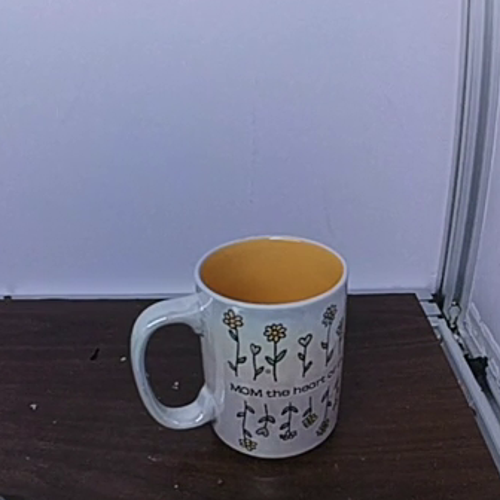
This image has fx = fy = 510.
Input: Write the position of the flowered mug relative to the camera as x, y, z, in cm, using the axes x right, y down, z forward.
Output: (0.0, 2.2, 24.9)
